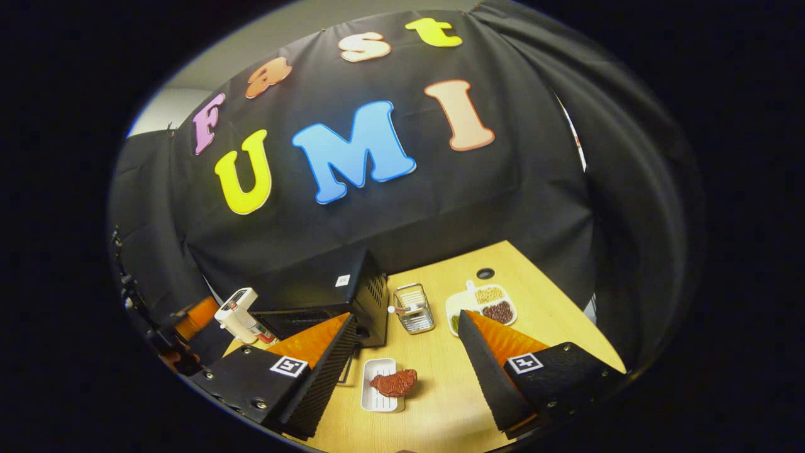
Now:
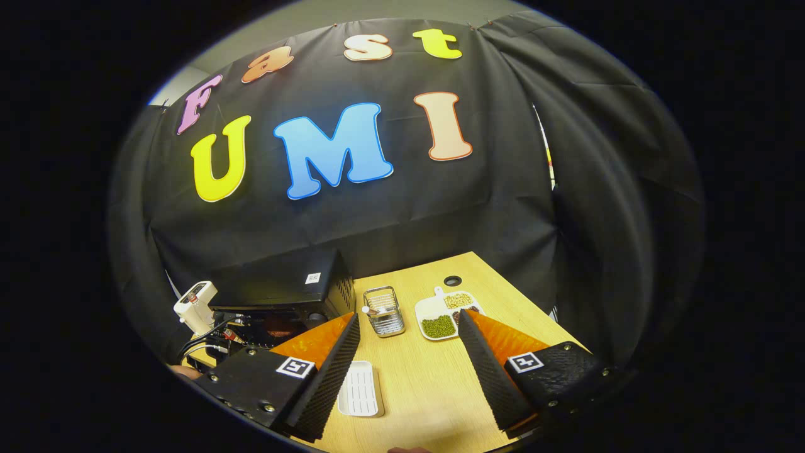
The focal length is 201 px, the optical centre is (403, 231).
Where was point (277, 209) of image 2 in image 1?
[307, 215]
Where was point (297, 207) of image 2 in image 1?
[326, 211]
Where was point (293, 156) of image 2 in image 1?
[315, 163]
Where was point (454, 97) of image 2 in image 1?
[465, 84]
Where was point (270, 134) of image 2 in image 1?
[288, 145]
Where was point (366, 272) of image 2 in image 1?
[401, 267]
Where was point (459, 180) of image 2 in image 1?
[485, 168]
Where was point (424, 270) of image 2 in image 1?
[457, 263]
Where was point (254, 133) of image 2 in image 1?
[272, 145]
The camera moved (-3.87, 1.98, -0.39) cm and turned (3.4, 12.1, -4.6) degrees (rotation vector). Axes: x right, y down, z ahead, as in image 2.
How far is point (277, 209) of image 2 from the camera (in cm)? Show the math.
Match in image 1: (307, 215)
Lens distortion: too large to triangulate
Depth: about 56.3 cm
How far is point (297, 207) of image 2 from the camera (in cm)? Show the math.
Match in image 1: (326, 211)
Lens distortion: too large to triangulate
Depth: about 57.9 cm
